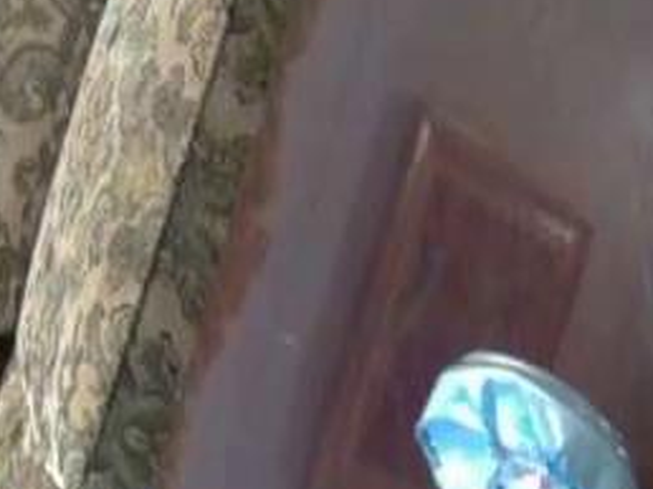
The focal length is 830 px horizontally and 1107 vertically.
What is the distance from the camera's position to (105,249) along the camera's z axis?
2.881 ft

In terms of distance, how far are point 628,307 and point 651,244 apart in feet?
0.04

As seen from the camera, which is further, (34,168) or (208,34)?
(34,168)

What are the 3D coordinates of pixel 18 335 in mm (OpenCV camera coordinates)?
(-467, 106, 1263)

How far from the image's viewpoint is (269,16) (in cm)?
83.9

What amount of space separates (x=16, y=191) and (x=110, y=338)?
0.56 meters

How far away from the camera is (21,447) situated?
109.0 cm

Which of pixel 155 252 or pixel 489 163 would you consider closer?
pixel 489 163

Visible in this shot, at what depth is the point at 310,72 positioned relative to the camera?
0.49 meters

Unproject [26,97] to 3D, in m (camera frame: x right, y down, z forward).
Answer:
(-0.461, -0.165, 1.310)

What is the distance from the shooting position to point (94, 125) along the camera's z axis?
1059 mm

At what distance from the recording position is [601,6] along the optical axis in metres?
0.26

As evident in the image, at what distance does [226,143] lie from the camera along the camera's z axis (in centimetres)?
83.3

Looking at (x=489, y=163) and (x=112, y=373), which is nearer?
(x=489, y=163)

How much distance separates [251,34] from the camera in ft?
2.73

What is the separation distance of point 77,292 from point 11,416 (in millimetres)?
354

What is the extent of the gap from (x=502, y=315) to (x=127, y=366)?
0.62m

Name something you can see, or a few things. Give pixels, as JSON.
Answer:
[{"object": "square inlay", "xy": [449, 315]}]
